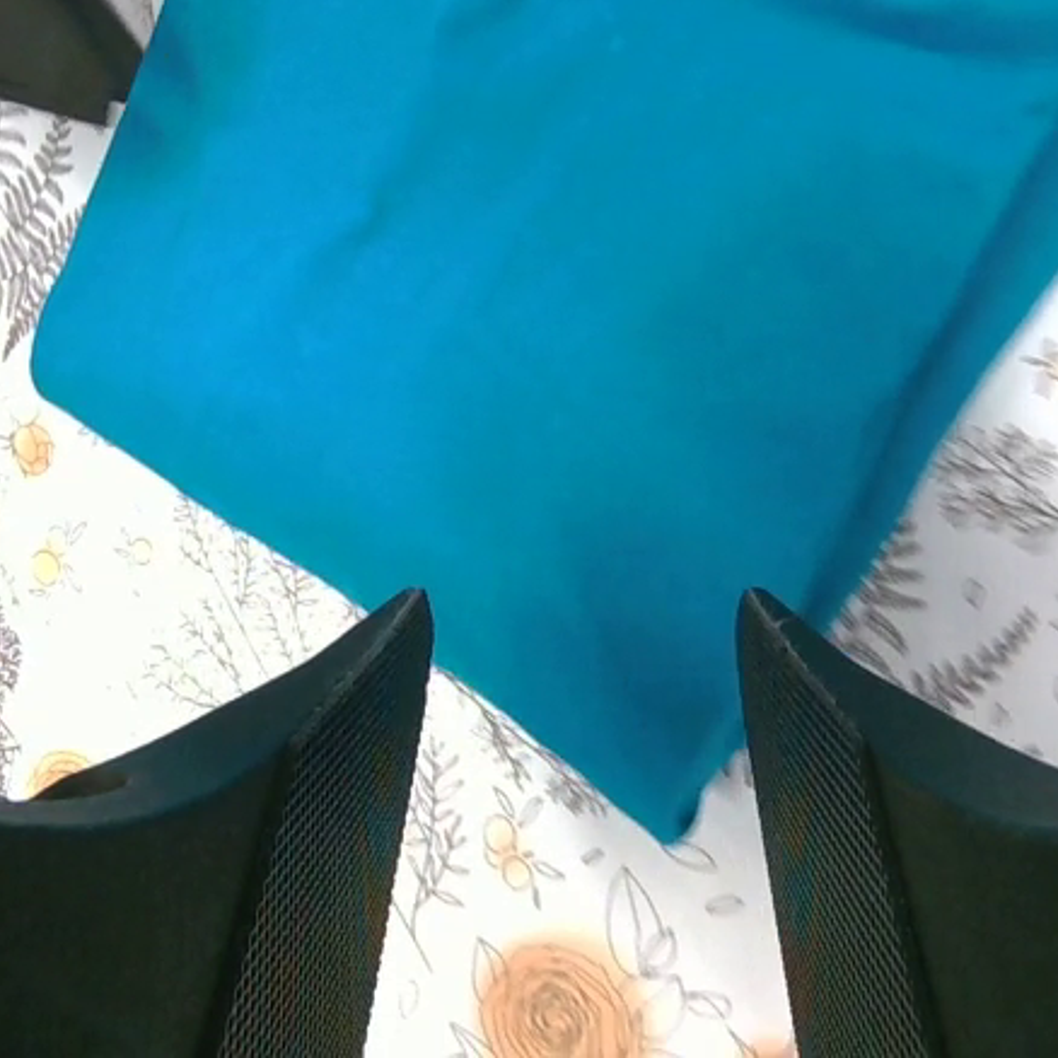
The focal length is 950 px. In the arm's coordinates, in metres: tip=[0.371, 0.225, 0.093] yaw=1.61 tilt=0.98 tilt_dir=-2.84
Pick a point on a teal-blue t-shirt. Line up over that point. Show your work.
Teal-blue t-shirt: pixel (554, 259)
Where the gripper would land: (679, 594)
Gap right in the picture ≈ -0.029 m
Gap up in the picture ≈ 0.075 m
Picture right, in the arm's axes = (cos(yaw), sin(yaw)) = (cos(1.61), sin(1.61)) = (-0.039, 0.999)
Picture up, in the arm's axes = (-sin(yaw), cos(yaw)) = (-0.999, -0.039)
Move = gap right × picture right + gap up × picture up = -0.029 × (-0.039, 0.999) + 0.075 × (-0.999, -0.039) = (-0.074, -0.032) m
Goal = tip + move = (0.371, 0.225) + (-0.074, -0.032) = (0.297, 0.193) m
Length of the move = √((-0.074)² + (-0.032)²) = 0.081 m
Lined up before the move (within 0.02 m)? 0.081 ≥ 0.02, so no
